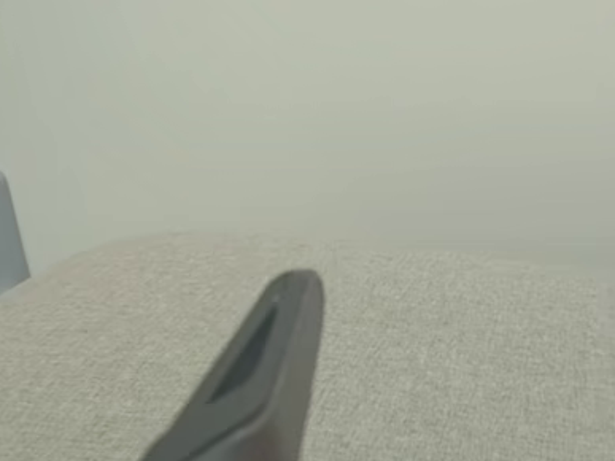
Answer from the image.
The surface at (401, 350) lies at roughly 35.5 cm from the camera.
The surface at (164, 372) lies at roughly 36.0 cm from the camera.
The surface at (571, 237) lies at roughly 71.3 cm from the camera.
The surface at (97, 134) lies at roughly 87.7 cm from the camera.
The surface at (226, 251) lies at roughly 49.4 cm from the camera.
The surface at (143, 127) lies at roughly 85.3 cm from the camera.
